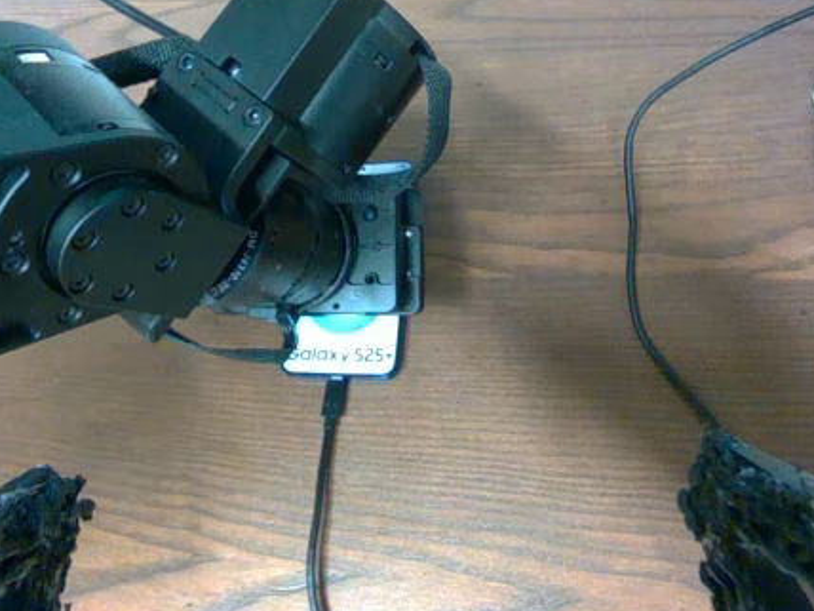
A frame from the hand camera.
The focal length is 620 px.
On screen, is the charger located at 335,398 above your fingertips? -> Yes
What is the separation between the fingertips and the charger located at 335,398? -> About 279 millimetres
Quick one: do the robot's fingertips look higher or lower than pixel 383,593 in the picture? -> Higher
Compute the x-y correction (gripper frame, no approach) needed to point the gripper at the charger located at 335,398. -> Left: 16 millimetres and down: 144 millimetres
